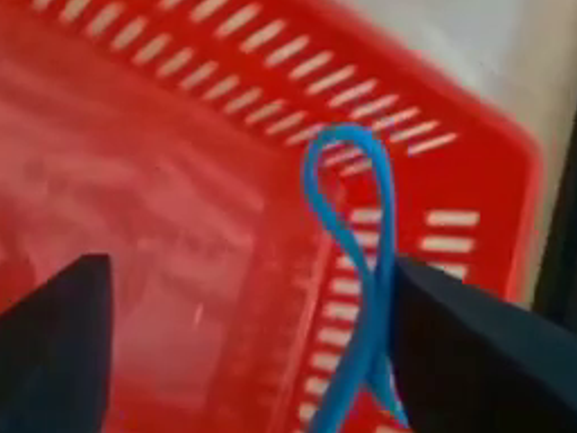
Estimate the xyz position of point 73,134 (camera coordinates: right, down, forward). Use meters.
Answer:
(-0.053, -0.020, 0.173)

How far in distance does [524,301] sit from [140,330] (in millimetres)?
148

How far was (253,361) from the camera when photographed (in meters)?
0.201

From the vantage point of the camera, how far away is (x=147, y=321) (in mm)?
183

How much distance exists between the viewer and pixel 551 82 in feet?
0.957

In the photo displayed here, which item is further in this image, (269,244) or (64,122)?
(269,244)

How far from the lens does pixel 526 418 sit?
76 millimetres

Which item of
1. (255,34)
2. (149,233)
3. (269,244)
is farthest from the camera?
(269,244)

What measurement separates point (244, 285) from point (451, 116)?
70 millimetres

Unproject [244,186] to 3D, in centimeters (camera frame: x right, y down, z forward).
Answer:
(-1.3, -0.9, 20.2)

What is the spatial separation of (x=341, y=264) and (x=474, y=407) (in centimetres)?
12.9

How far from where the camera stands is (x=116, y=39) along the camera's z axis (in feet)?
0.560

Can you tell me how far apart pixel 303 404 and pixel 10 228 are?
93 mm

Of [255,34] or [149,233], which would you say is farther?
[149,233]

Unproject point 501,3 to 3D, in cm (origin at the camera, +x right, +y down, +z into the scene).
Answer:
(7.7, -7.9, 27.7)

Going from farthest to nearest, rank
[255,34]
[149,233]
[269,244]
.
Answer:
[269,244] → [149,233] → [255,34]

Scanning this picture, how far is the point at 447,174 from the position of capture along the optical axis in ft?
0.639

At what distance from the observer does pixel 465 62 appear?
0.263 meters

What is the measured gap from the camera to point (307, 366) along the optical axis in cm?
20.8

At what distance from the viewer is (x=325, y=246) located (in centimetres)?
21.6

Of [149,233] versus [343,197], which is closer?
[149,233]

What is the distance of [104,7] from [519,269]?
0.375 feet
